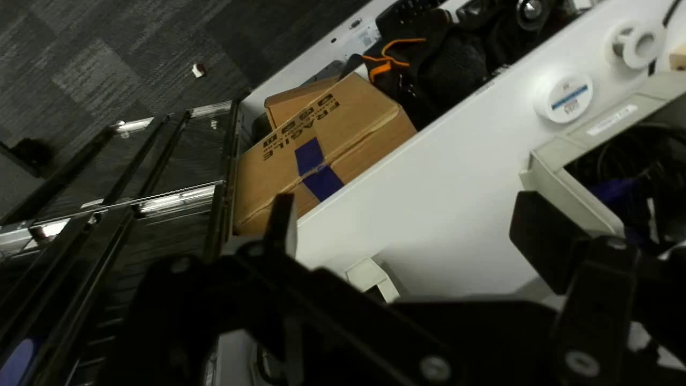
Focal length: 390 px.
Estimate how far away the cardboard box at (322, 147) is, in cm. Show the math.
Real span ~ 33.0 cm
Endpoints: (235, 211), (389, 98)
Apparent span = sqrt((389 - 235)**2 + (211 - 98)**2) = 191 px
Depth = focal length * real span / apparent span = 390 * 33.0 / 191 = 67.4 cm
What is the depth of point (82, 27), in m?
1.38
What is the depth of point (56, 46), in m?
1.39
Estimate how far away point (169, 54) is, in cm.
145.7
